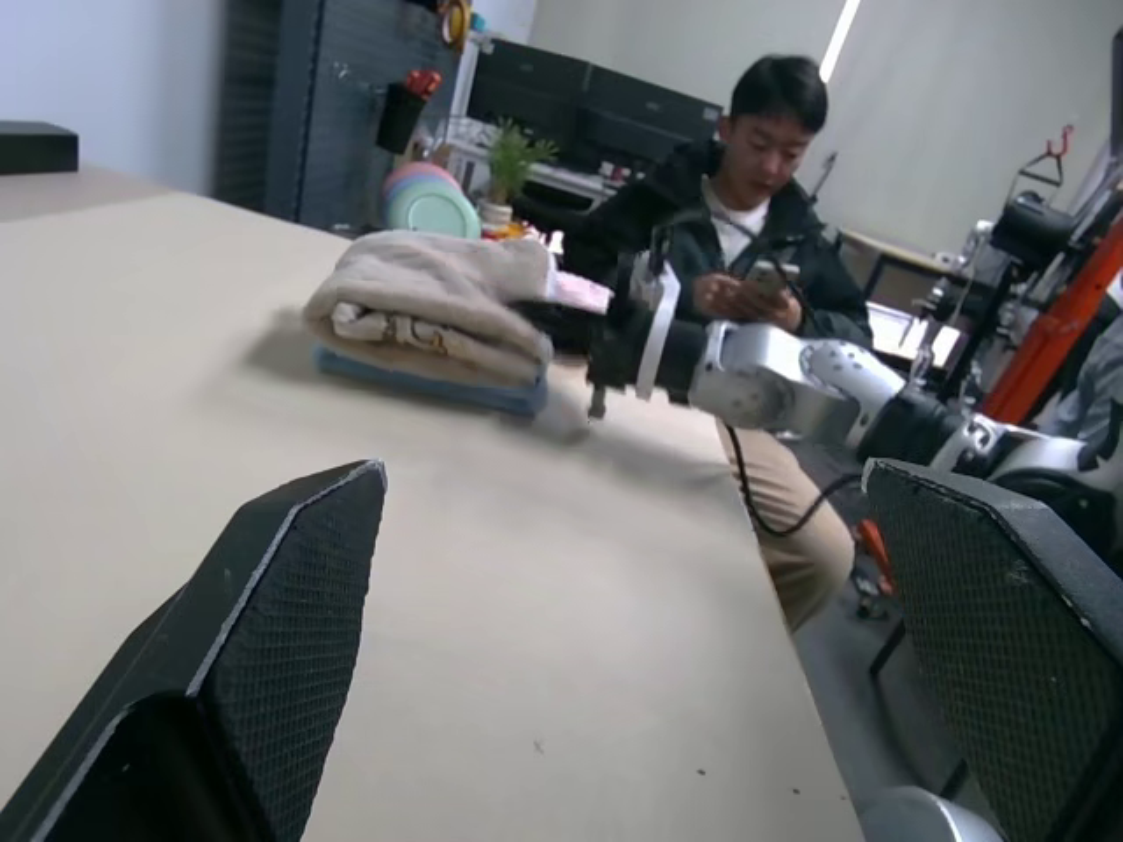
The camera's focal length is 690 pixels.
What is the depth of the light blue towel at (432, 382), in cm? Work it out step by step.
Actual span ≈ 15.3 cm
Opposite edges: (319, 369), (546, 396)
Span in pixels = √((546 - 319)² + (396 - 369)²) = 229 px
Distance = focal length · actual span / span in pixels = 690 · 15.3 / 229 = 46.1 cm
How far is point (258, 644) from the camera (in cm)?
6.5
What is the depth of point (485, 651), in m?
0.265
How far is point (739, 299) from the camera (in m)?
0.924
